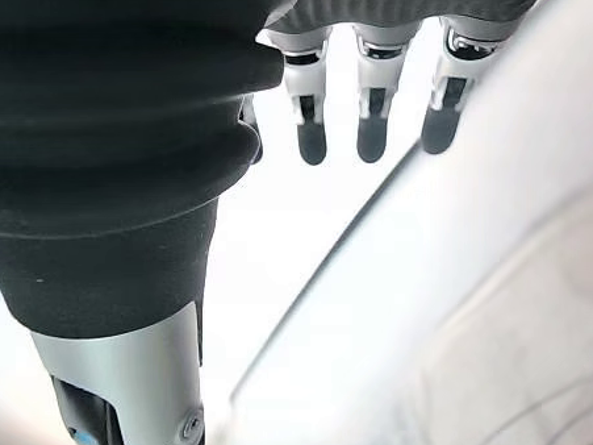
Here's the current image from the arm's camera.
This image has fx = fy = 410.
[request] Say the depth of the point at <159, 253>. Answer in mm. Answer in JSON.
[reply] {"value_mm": 63}
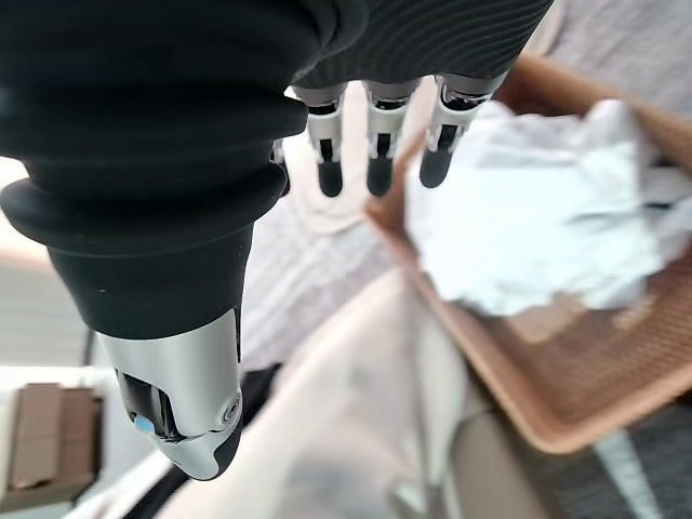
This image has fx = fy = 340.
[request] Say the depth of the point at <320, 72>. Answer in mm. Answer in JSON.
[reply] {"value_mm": 96}
